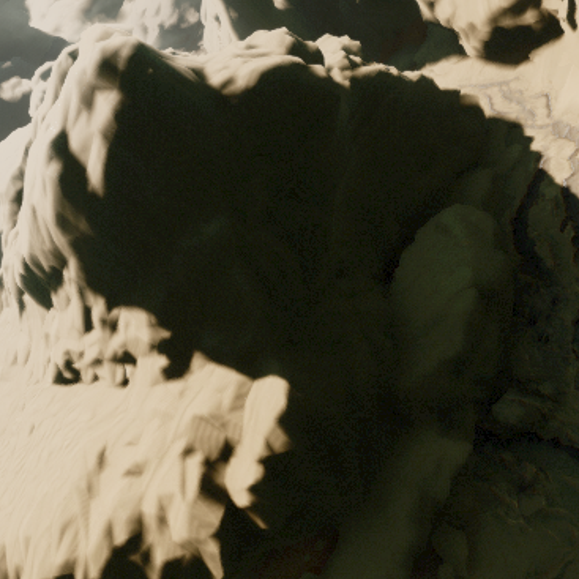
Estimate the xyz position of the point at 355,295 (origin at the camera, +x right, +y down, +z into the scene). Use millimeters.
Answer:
(1989, 251, 14575)

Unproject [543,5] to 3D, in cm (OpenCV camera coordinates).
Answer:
(1055, -1146, 2134)

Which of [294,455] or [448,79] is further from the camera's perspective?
[448,79]

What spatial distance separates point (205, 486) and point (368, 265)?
9.67 meters

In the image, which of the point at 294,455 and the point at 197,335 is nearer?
the point at 294,455

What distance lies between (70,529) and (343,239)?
11599mm

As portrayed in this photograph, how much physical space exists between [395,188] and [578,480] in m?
11.8

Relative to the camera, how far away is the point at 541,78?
71.5 feet

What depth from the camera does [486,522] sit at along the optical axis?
33.8 feet

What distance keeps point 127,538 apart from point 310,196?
9.37 meters

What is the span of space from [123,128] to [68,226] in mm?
2849

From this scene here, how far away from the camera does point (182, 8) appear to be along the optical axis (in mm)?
73189

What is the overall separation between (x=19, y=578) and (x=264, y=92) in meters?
12.5

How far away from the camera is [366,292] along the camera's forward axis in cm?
1463

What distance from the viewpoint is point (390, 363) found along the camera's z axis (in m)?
12.9

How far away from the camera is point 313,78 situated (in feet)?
40.1

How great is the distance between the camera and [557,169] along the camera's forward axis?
1666 centimetres

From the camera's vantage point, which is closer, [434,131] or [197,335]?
[197,335]

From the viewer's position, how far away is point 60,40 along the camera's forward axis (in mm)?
80946

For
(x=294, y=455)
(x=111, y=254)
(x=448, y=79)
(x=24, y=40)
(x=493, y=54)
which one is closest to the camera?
(x=294, y=455)

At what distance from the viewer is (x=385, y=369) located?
12.8m

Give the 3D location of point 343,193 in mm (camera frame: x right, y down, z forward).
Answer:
(1908, -3055, 17300)

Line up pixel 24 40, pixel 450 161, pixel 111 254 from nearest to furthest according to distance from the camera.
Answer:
pixel 111 254 < pixel 450 161 < pixel 24 40
